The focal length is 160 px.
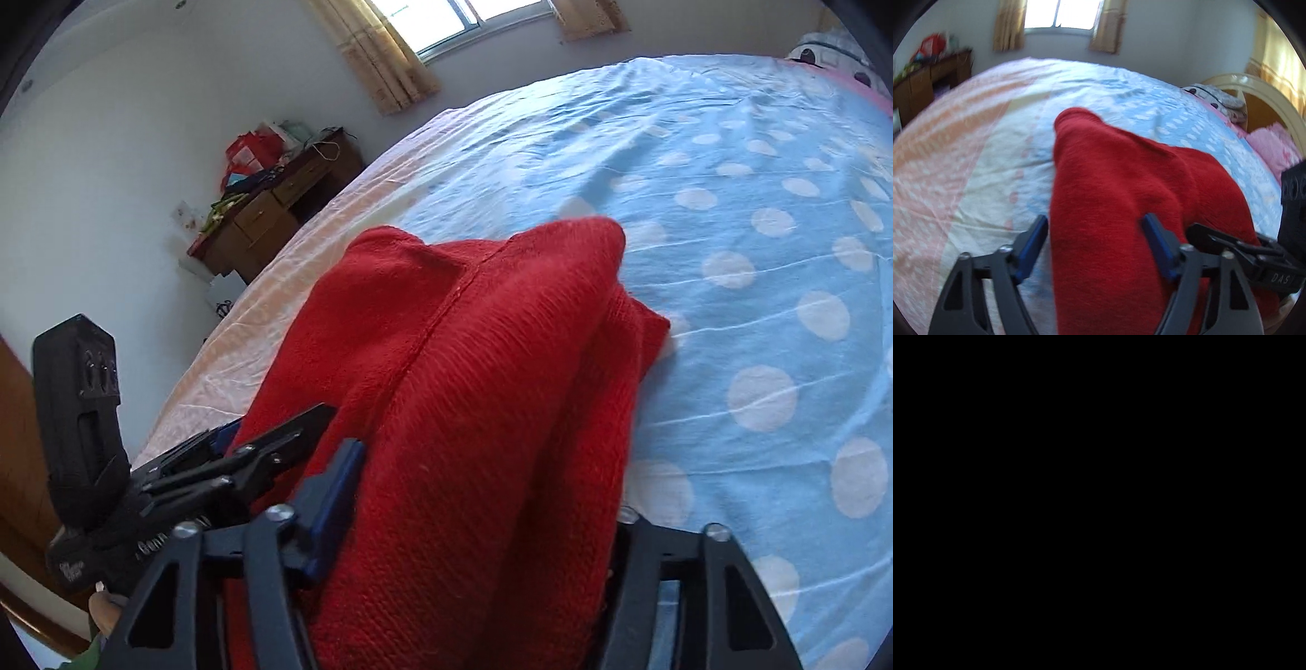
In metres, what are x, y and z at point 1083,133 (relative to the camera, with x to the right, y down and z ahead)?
(-0.010, -0.037, 0.138)

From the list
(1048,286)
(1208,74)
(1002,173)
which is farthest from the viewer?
(1208,74)

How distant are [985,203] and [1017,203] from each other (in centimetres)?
3.3

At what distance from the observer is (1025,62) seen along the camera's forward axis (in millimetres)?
714

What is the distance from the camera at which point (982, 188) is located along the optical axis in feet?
0.428

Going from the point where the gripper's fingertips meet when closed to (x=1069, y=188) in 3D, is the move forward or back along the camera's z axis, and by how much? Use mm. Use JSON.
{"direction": "back", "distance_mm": 29}

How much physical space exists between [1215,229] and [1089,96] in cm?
36.0

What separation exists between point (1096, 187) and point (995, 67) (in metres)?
0.998

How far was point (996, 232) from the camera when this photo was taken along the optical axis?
0.346ft

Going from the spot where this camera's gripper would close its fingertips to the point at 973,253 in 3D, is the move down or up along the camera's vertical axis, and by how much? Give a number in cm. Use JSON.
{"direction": "down", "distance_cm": 2.7}

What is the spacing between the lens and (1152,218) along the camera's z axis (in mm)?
93

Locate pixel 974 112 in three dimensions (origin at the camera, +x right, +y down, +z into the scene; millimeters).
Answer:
(-212, -110, 202)

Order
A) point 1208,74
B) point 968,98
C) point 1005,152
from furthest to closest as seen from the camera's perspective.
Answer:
1. point 1208,74
2. point 968,98
3. point 1005,152

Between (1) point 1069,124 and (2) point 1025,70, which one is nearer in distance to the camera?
(1) point 1069,124

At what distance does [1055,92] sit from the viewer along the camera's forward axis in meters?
0.339

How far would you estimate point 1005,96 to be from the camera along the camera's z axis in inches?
10.70

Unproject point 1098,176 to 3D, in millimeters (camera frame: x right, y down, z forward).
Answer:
(3, 1, 107)

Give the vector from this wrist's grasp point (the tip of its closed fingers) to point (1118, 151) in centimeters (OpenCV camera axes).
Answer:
(2.1, -5.6, 0.5)

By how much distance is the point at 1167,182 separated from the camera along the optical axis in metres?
0.130

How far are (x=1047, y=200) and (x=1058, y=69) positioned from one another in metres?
0.691

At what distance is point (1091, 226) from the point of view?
0.275 feet

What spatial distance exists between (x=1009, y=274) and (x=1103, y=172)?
0.087m

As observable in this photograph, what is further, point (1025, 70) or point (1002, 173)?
point (1025, 70)

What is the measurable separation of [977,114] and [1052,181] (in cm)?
19.6

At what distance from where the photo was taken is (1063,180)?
10.8 cm

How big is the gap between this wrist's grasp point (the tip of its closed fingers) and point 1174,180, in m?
0.080

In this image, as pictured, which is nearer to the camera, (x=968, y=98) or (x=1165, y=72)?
(x=968, y=98)
